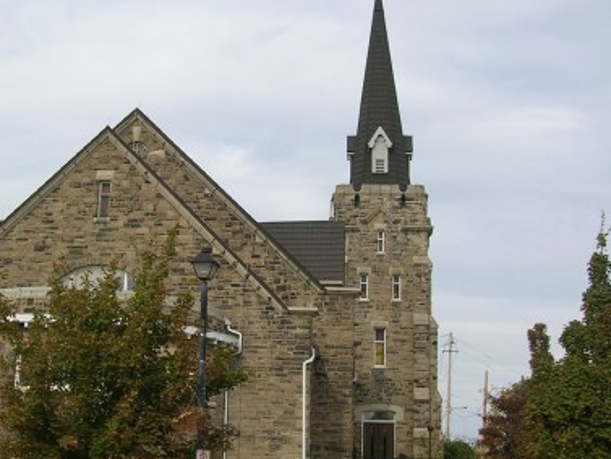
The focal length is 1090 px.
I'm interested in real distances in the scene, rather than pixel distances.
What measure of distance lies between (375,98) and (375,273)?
10886 millimetres

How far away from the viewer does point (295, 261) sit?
3254 cm

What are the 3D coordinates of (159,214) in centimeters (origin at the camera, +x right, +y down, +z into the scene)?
(-391, -39, 2911)

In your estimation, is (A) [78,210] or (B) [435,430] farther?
(B) [435,430]

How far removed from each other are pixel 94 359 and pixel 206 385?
7.06ft

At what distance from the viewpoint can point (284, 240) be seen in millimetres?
41890

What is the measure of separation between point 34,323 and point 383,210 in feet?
114

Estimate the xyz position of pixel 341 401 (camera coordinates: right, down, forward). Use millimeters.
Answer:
(1085, 5241, 33214)

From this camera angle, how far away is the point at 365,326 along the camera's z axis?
5150 cm

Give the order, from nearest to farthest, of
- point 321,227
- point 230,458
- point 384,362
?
point 230,458 → point 321,227 → point 384,362

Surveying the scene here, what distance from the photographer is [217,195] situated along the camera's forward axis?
32887 millimetres

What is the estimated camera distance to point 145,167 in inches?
1158

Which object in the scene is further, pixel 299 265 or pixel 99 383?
pixel 299 265

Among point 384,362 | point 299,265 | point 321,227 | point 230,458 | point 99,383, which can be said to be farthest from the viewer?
point 384,362

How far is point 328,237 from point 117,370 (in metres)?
22.9

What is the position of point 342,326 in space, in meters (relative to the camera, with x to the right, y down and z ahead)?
(1.15, 3.01, 33.72)

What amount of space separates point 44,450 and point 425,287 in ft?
114

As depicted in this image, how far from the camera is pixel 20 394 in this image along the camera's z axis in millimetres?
19642

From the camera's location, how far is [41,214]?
29357 mm

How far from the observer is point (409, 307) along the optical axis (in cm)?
5201

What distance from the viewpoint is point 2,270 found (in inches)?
1156

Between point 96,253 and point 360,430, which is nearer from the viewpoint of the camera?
point 96,253

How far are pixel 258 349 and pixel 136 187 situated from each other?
5489 mm
